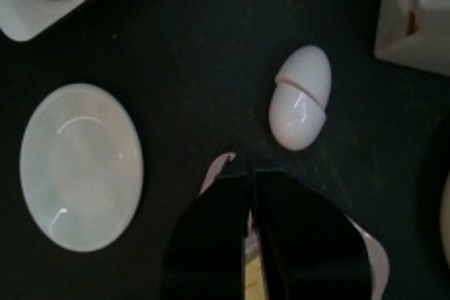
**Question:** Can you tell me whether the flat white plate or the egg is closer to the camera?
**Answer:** The egg.

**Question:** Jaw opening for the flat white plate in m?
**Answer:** The flat white plate: about 0.104 metres.

